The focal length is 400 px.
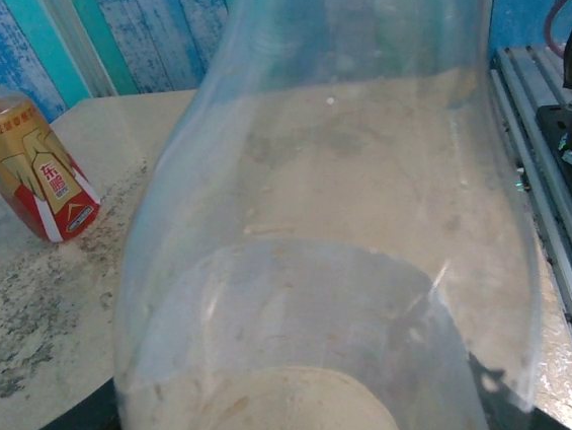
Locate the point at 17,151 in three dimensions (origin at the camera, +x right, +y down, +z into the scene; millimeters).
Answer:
(-242, -57, 360)

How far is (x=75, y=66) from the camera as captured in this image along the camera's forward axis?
759 millimetres

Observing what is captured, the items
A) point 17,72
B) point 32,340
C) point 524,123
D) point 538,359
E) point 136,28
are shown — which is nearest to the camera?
point 538,359

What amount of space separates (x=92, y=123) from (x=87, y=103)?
0.336 feet

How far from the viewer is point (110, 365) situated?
298mm

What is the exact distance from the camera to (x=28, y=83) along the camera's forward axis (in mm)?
674

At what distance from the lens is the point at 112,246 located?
405mm

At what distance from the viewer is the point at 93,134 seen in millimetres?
627

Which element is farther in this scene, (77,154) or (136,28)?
(136,28)

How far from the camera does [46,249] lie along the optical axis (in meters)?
0.421

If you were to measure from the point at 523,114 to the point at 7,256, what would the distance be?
0.597 metres

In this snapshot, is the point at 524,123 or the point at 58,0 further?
the point at 58,0

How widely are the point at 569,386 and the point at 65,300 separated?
1.270 feet

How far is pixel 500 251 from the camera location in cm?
30.2

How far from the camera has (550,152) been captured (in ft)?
1.259

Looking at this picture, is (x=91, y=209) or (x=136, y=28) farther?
(x=136, y=28)

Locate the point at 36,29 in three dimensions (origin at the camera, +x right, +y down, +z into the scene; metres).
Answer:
(-0.431, -0.320, 0.685)

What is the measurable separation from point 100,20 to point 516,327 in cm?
80.0

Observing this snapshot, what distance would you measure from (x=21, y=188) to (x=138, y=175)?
14.2 centimetres

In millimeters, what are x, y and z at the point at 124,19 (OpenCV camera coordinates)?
(-291, -350, 707)

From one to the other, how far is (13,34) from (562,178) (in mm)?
803

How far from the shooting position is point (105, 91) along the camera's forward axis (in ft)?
2.629

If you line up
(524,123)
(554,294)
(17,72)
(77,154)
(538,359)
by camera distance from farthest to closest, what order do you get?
(17,72), (77,154), (524,123), (554,294), (538,359)
